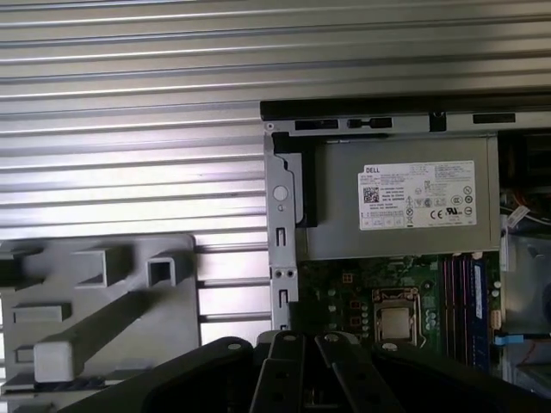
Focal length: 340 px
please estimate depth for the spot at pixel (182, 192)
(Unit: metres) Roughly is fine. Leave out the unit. 0.38
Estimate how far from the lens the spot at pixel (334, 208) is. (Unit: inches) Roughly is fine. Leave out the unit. 9
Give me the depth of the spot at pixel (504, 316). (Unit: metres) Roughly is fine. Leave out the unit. 0.38
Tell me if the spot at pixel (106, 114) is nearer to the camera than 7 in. No
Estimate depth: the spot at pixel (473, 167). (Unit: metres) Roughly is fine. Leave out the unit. 0.22
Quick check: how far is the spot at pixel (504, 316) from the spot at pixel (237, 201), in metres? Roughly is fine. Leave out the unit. 0.33
